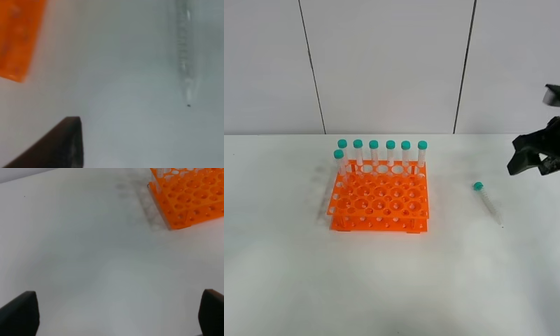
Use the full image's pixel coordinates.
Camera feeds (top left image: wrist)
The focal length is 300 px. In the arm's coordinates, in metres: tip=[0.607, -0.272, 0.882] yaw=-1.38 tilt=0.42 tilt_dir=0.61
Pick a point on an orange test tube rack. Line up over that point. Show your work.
Orange test tube rack: pixel (20, 3)
Where the gripper would land: (187, 92)
Gap right in the picture ≈ -0.144 m
Gap up in the picture ≈ 0.081 m
Picture right, in the arm's axes = (cos(yaw), sin(yaw)) = (cos(-1.38), sin(-1.38)) = (0.190, -0.982)
Picture up, in the arm's axes = (-sin(yaw), cos(yaw)) = (0.982, 0.190)
Move = gap right × picture right + gap up × picture up = -0.144 × (0.190, -0.982) + 0.081 × (0.982, 0.190) = (0.052, 0.157) m
New position = tip + move = (0.607, -0.272) + (0.052, 0.157) = (0.659, -0.115) m
Distance to move = √(0.052² + 0.157²) = 0.165 m
Lined up before moving (within 0.02 m)? 0.165 ≥ 0.02, so no
